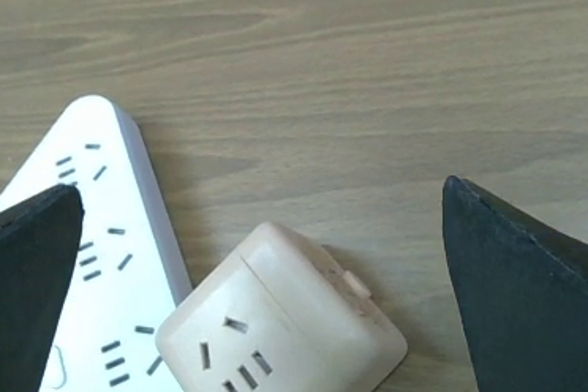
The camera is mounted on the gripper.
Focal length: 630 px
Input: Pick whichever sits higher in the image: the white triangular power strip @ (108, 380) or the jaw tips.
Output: the jaw tips
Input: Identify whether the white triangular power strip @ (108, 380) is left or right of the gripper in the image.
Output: left
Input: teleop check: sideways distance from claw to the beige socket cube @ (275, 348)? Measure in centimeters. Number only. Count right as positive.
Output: 0.3
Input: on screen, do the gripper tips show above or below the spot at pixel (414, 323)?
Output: above
